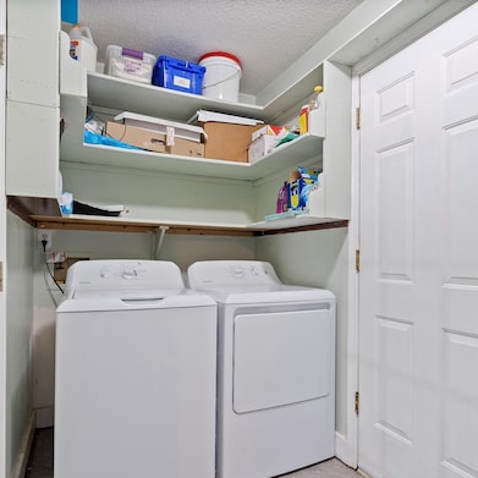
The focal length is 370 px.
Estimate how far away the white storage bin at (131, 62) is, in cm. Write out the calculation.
Opposite edges: (106, 59), (153, 70)
Actual span ≈ 27.6 cm
Apparent span = √((153 − 106)² + (70 − 59)²) = 48 px
Depth = focal length × actual span / apparent span = 370 × 27.6 / 48 = 212.8 cm
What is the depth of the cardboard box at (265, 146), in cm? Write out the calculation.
Opposite edges: (248, 155), (278, 136)
Actual span ≈ 22.2 cm
Apparent span = √((278 − 248)² + (155 − 136)²) = 36 px
Depth = focal length × actual span / apparent span = 370 × 22.2 / 36 = 228.2 cm
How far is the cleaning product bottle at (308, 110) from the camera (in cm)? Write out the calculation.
Opposite edges: (321, 85), (299, 134)
Actual span ≈ 28.4 cm
Apparent span = √((321 − 299)² + (134 − 85)²) = 54 px
Depth = focal length × actual span / apparent span = 370 × 28.4 / 54 = 194.6 cm
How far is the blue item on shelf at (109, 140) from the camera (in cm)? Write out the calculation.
Opposite edges: (84, 130), (143, 150)
Actual span ≈ 34.3 cm
Apparent span = √((143 − 84)² + (150 − 130)²) = 62 px
Depth = focal length × actual span / apparent span = 370 × 34.3 / 62 = 204.7 cm
